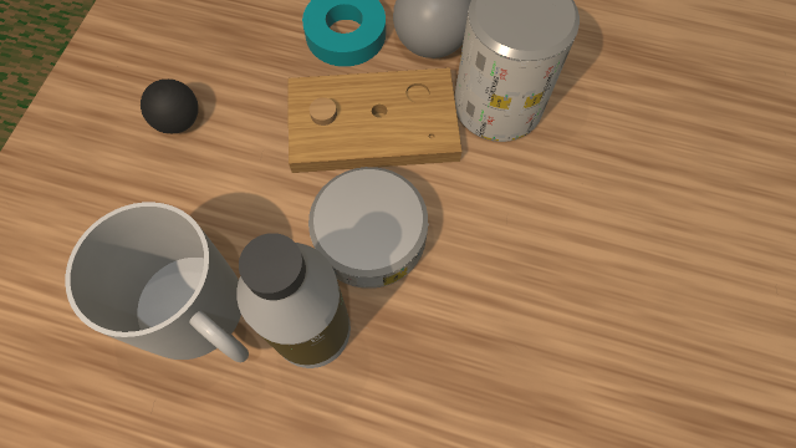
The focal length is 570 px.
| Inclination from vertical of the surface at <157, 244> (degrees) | 2 |
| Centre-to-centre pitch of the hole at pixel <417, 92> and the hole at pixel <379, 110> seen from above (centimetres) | 3.6 |
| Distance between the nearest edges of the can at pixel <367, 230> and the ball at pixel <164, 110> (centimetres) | 12.5 |
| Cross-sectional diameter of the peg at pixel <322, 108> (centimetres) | 2.1 |
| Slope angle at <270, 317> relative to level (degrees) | 64 |
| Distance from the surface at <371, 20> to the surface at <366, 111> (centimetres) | 9.0 |
